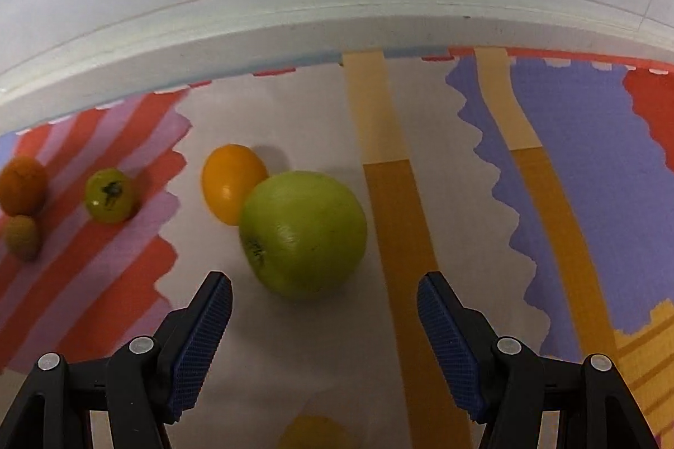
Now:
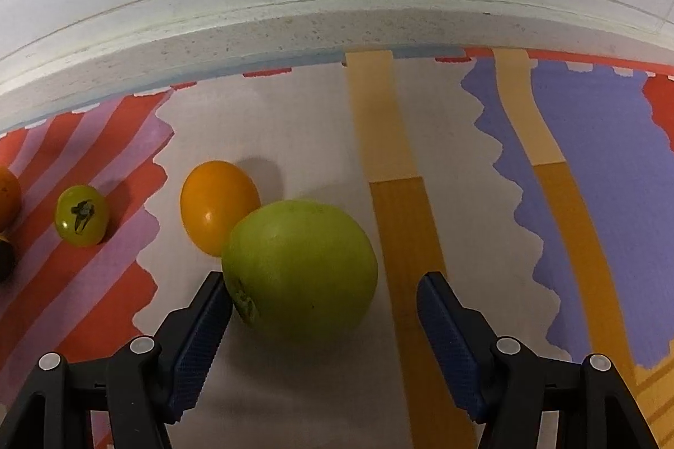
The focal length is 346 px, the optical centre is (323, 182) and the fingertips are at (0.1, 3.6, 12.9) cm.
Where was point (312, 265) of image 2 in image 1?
[315, 217]
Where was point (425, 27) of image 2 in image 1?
[413, 30]
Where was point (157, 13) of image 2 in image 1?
[176, 20]
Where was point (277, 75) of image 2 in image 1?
[283, 74]
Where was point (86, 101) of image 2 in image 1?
[110, 98]
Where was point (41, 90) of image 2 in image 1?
[66, 88]
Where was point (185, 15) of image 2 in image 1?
[201, 22]
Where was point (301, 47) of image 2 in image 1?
[304, 50]
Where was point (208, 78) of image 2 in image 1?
[221, 77]
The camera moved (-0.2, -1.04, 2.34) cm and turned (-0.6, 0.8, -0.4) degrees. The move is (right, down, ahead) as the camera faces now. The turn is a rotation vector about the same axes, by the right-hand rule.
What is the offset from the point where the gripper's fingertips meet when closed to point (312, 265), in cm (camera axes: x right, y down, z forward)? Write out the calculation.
In image 1: (315, 217)
Lens distortion: small
Without the rotation = (315, 217) rotated by (0.6, -0.8, 0.4) degrees = (310, 213)
Shift in y = 213 - 265 = -52 px
Pixels from centre = 213 - 182 = 31 px
Depth = (focal length * move down - pixels from centre * move ahead) / shift = (346 * (-1.04) - 31 * 2.34) / (-52) = (-359.84 - 72.54) / (-52) = -432.38 / (-52) = 8.3 cm
Right of the camera = (x - centre x) * depth / focal length = (312 - 323) * 8.3 / 346 = -0.3 cm
Down from the camera = (y - centre y) * depth / focal length = (265 - 182) * 8.3 / 346 = 2.0 cm
Offset = (right, down, depth) - fingertips = (-0.3, 2.0, 8.3) - (0.1, 3.6, 12.9) = (-0.4, -1.6, -4.6) cm
Between the fingers? no
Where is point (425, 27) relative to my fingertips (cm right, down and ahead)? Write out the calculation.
In image 1: (413, 30)
Lens distortion: large, but it mostly cancels out here
Without the rotation = (413, 30) rotated by (0.6, -0.8, 0.4) degrees = (409, 27)
Shift in x = 409 - 425 = -16 px
Pixels from centre = 409 - 323 = 86 px
Depth = (focal length * move right - pixels from centre * move ahead) / shift = (346 * (-0.2) - 86 * 2.34) / (-16) = (-69.2 - 201.24) / (-16) = -270.44 / (-16) = 16.9 cm
Right of the camera ~ 5.5 cm
Down from the camera ~ -8.5 cm
Offset = (right, down, depth) - fingertips = (5.5, -8.5, 16.9) - (0.1, 3.6, 12.9) = (5.4, -12.1, 4.0) cm
Between the fingers? no
